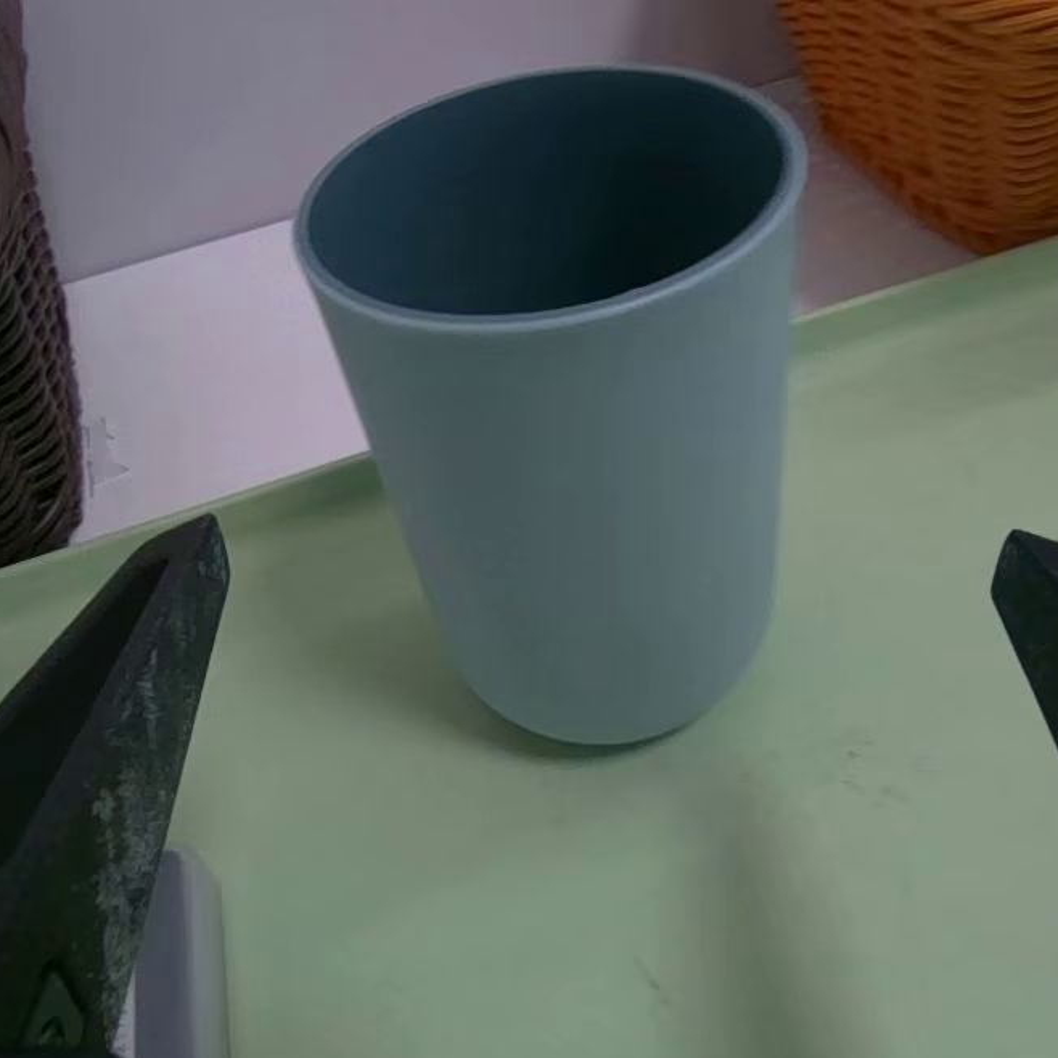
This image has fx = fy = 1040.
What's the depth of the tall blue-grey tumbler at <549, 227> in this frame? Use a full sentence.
The estimated depth of the tall blue-grey tumbler at <549, 227> from the camera is 182 mm.
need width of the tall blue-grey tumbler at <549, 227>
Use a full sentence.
For the tall blue-grey tumbler at <549, 227>, the width is 62 mm.
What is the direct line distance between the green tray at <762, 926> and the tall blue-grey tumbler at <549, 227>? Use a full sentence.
The segment joining the green tray at <762, 926> and the tall blue-grey tumbler at <549, 227> has a length of 126 mm.
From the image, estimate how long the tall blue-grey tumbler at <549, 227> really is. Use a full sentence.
The overall length of the tall blue-grey tumbler at <549, 227> works out to 112 mm.
